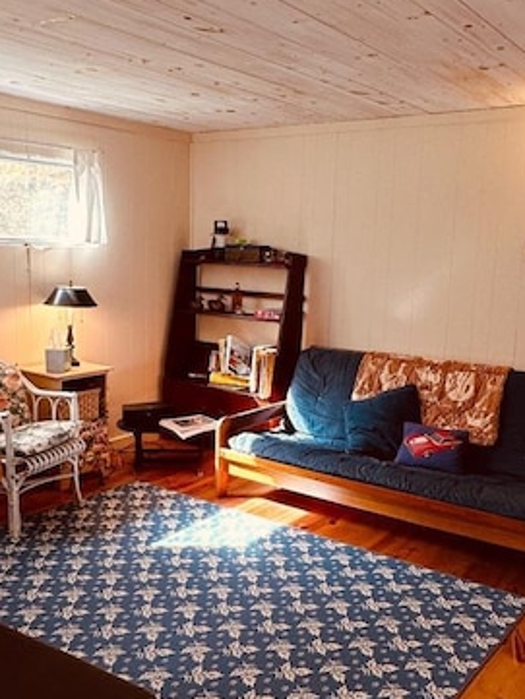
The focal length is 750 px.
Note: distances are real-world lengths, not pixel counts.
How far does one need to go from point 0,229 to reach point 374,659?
3414mm

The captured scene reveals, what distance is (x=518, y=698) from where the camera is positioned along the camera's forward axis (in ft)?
8.44

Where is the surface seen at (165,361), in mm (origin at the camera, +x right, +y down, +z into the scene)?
(-761, 111, 5876)

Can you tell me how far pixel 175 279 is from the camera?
19.4ft

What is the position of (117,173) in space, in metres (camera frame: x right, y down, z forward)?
(-1.02, -1.22, 5.34)

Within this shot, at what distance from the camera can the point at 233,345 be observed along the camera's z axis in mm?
5546

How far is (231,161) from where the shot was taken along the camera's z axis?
18.6 feet

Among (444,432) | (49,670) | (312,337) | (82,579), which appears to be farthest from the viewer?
(312,337)

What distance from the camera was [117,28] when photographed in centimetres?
299

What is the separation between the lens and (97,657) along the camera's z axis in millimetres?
2738

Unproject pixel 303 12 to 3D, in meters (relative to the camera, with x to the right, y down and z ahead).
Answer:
(0.14, -1.16, 2.67)

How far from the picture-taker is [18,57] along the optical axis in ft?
11.8

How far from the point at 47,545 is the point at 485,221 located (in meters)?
3.09

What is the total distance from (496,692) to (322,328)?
303 centimetres

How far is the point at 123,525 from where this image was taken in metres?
4.02

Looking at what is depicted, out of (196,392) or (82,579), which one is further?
(196,392)

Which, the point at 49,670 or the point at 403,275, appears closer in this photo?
the point at 49,670

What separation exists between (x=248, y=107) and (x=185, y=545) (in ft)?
8.62

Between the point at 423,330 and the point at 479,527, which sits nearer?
the point at 479,527

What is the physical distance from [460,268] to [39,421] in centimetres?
275

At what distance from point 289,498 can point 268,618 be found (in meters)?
1.55

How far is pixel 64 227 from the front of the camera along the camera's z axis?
508 cm

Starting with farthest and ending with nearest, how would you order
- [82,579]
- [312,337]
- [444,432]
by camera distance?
[312,337], [444,432], [82,579]
